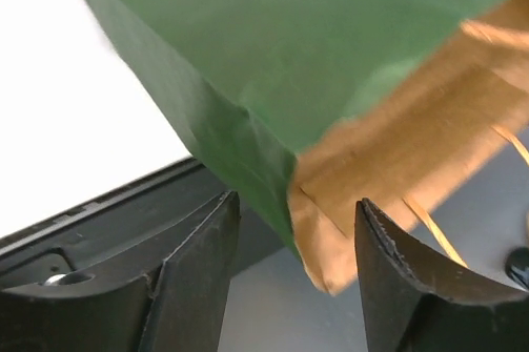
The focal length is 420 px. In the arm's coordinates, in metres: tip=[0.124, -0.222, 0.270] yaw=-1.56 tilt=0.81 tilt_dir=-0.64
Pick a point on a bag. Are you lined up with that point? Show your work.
Bag: at (284, 26)
Going straight down, the gripper lands at: (151, 106)
Error right in the picture ≈ 0.003 m
Error up in the picture ≈ 0.061 m
Picture right, in the arm's axes = (cos(yaw), sin(yaw)) = (cos(-1.56), sin(-1.56)) = (0.011, -1.000)
Picture up, in the arm's axes = (-sin(yaw), cos(yaw)) = (1.000, 0.011)
Move = error right * picture right + error up * picture up = 0.003 * (0.011, -1.000) + 0.061 * (1.000, 0.011) = (0.061, -0.002) m
Goal = tip + move = (0.124, -0.222) + (0.061, -0.002) = (0.185, -0.224) m
Distance to move = sqrt(0.061^2 + (-0.002)^2) = 0.061 m
Lined up (within 0.02 m)? 0.061 >= 0.02, so no
